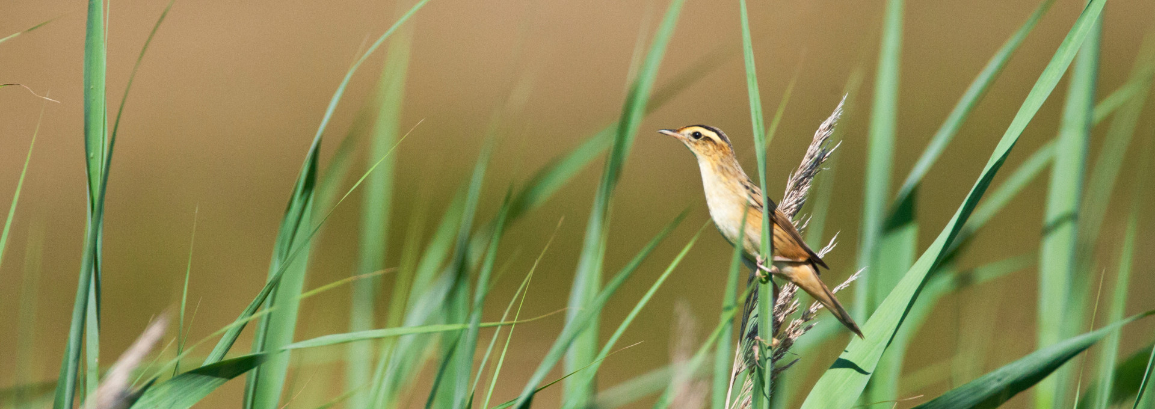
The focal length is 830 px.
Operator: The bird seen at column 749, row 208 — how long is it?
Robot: About 11.8 centimeters.
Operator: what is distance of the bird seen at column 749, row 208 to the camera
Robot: Roughly 36.0 centimeters from the viewpoint.
